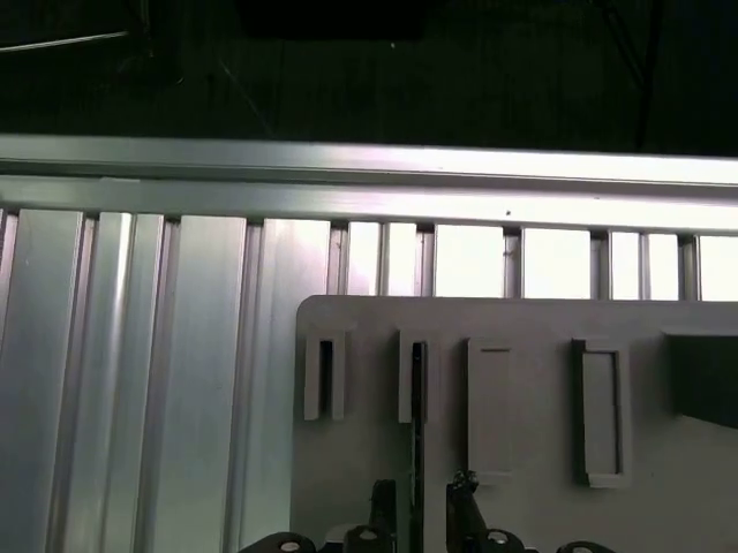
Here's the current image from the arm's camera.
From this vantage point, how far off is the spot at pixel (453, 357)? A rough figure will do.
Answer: It's roughly 8 inches from the lens.
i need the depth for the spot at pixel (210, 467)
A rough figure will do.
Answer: 8 inches, roughly.
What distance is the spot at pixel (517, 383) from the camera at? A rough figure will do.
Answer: 8 inches or so.
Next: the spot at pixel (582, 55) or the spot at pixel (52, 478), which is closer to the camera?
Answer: The spot at pixel (52, 478), by the look of it.
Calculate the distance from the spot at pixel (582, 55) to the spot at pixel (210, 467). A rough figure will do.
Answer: About 46 inches apart.
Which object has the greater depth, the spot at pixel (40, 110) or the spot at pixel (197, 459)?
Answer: Looks like the spot at pixel (40, 110).
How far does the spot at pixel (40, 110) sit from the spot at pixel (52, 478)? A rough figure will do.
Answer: 44 inches or so.
